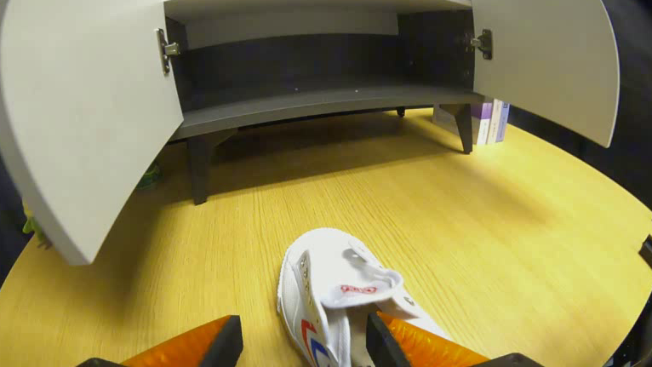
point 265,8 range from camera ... 400 mm.
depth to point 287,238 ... 288 mm.
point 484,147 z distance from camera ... 493 mm.
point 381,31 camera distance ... 555 mm.
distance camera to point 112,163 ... 122 mm.
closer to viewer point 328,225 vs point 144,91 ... Point 144,91.
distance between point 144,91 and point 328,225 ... 247 mm.
